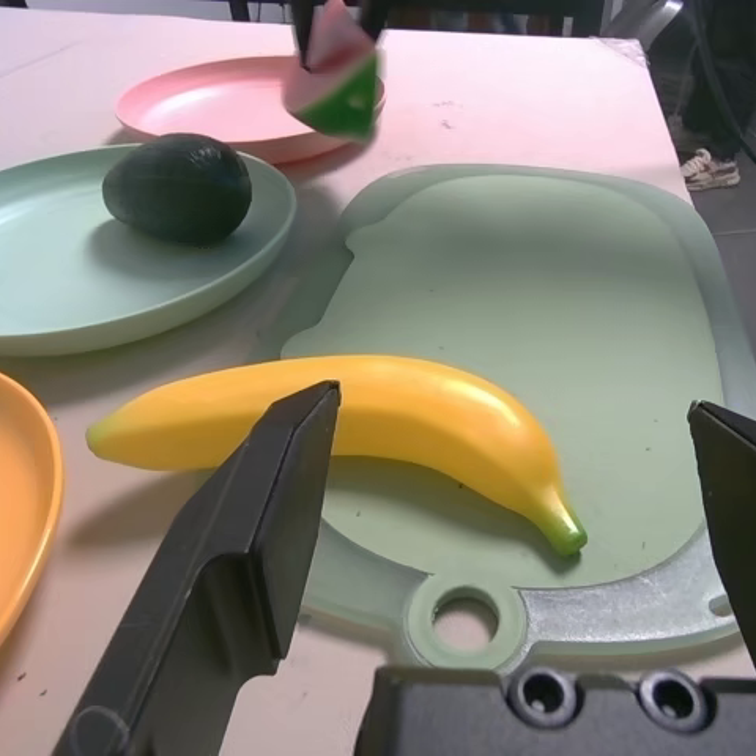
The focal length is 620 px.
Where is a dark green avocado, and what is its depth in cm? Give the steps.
Position in the image: (181, 188)
Endpoints: (103, 189), (251, 189)
Apparent size = 251 - 103 = 148 px
True size ~ 7.2 cm
Depth = focal length * true size / apparent size = 620 * 7.2 / 148 = 30.2 cm
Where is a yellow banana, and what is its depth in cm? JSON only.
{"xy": [433, 416], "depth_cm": 19.3}
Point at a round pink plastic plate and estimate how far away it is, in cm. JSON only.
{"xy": [227, 101], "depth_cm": 48.9}
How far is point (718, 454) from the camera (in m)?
0.112
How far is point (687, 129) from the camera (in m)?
2.257
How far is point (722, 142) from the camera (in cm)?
221.5
